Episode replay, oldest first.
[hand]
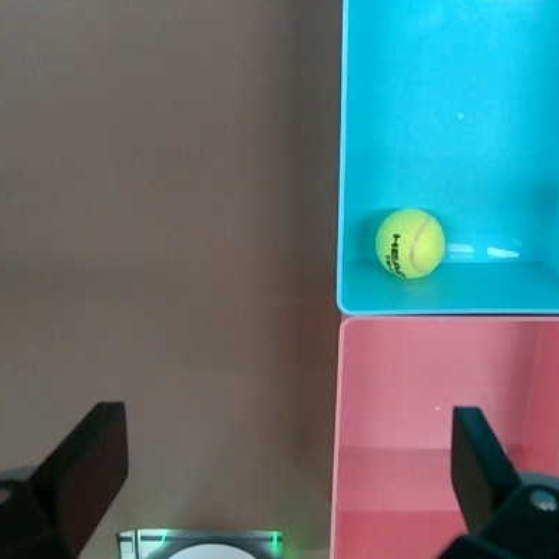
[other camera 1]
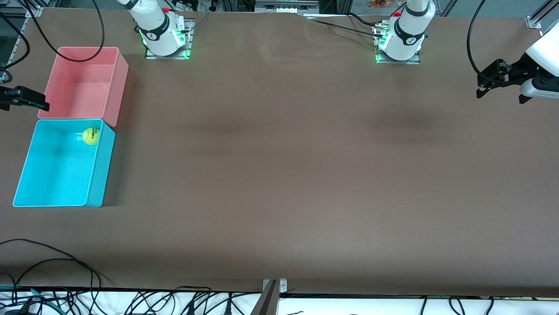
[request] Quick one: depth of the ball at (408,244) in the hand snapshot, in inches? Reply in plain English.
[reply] The camera is 20.8 inches from the ball at (408,244) in the hand snapshot.
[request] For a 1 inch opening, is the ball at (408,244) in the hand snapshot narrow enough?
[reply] Nope.
